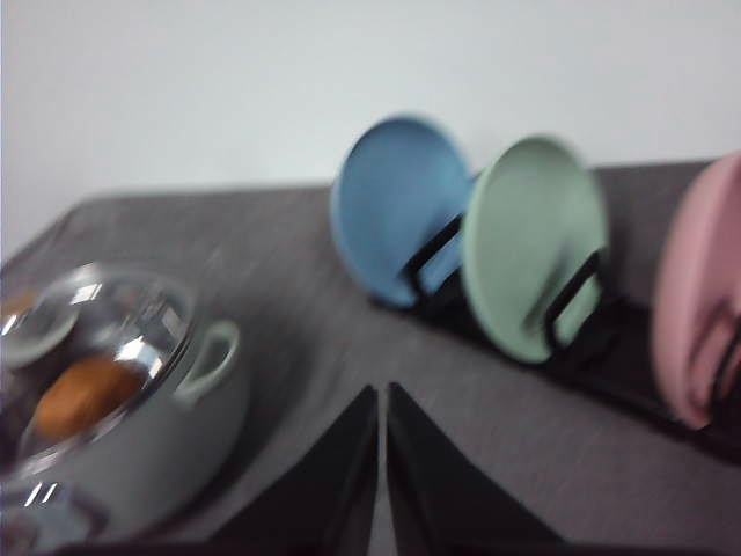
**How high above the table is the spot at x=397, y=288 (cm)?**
It's 4.4 centimetres up.

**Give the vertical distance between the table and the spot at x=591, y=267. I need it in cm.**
Its height is 6.9 centimetres.

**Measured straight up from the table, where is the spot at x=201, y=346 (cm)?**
Its height is 12.2 centimetres.

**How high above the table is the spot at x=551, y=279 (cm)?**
Its height is 5.2 centimetres.

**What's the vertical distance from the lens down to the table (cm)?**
It's 40.0 centimetres up.

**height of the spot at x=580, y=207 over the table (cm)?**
It's 9.6 centimetres up.

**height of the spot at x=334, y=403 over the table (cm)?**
Its height is 0.0 centimetres.

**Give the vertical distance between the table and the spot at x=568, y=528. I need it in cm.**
It's 0.0 centimetres up.

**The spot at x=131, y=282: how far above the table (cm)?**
It's 13.4 centimetres up.

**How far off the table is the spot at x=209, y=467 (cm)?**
Its height is 3.9 centimetres.

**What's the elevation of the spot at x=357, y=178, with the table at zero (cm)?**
Its height is 16.4 centimetres.

